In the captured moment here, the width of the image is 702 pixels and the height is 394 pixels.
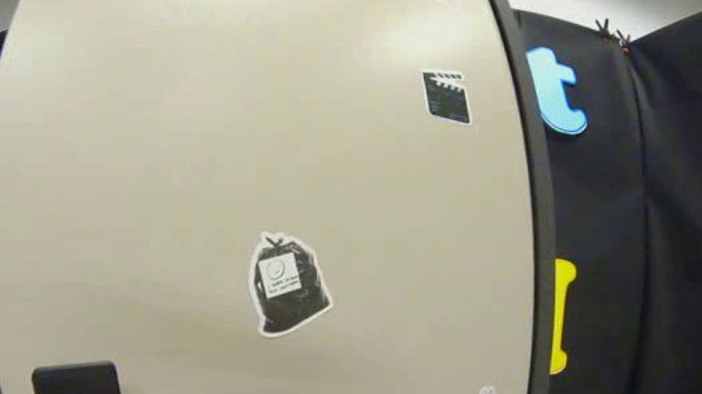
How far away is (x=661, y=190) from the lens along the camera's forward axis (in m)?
0.756

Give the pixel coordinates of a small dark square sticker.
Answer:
(448, 96)

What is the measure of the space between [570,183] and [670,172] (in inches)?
10.31

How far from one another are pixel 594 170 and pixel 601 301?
306mm

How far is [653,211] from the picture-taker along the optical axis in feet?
2.529

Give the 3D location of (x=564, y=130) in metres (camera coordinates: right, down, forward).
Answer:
(0.430, -0.174, 0.788)

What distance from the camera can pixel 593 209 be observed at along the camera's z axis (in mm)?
780

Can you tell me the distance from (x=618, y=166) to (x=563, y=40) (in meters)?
0.338

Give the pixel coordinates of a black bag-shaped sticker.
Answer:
[289,285]

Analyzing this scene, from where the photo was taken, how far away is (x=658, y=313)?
0.716m

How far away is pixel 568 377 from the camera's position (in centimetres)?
73.1

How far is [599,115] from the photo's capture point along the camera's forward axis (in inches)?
31.68

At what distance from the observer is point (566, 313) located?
0.749 meters

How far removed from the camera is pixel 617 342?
0.744m

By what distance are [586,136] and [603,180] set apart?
4.29 inches

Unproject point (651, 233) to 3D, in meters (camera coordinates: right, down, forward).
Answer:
(0.657, 0.048, 0.767)
